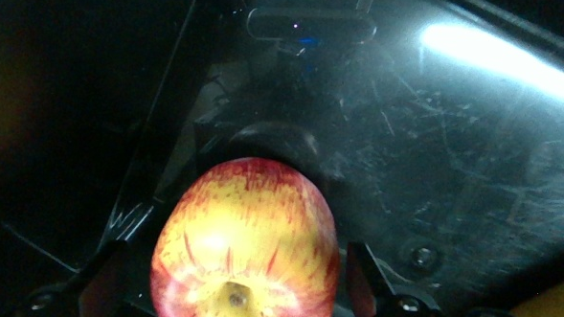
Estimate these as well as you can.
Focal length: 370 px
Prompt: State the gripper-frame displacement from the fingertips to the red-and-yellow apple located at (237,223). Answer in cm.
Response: right by 0.3 cm, up by 3.5 cm, back by 4.5 cm

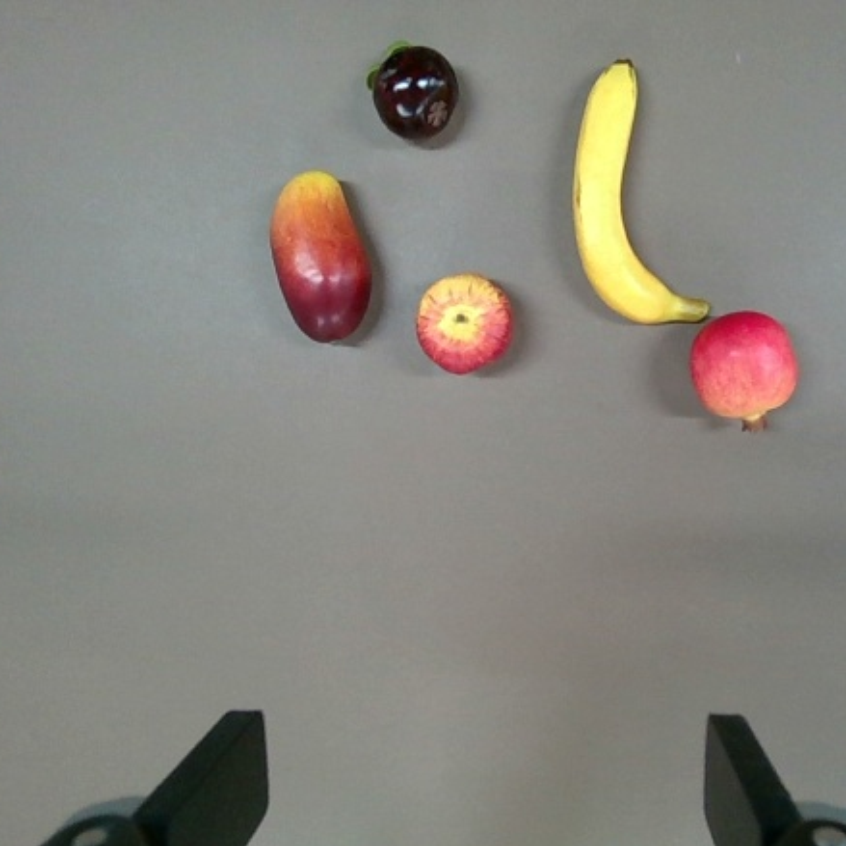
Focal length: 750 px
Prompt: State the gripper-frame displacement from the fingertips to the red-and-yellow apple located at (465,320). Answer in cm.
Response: left by 3.7 cm, up by 13.5 cm, forward by 37.4 cm

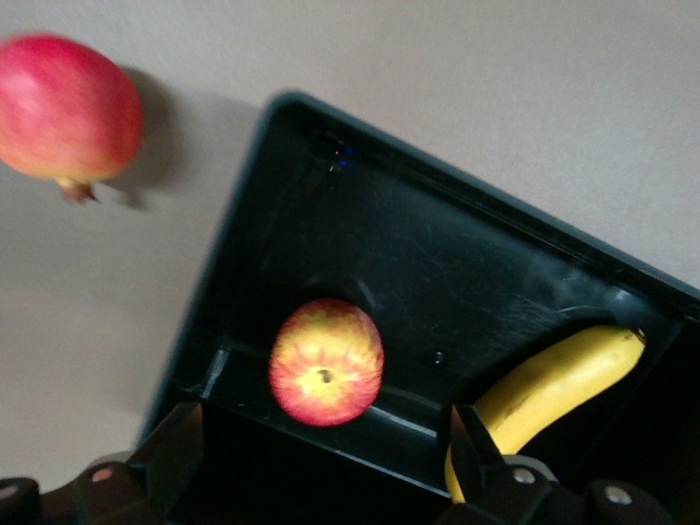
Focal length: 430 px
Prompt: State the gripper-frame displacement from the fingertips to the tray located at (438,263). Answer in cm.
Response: right by 6.9 cm, up by 5.3 cm, forward by 13.6 cm

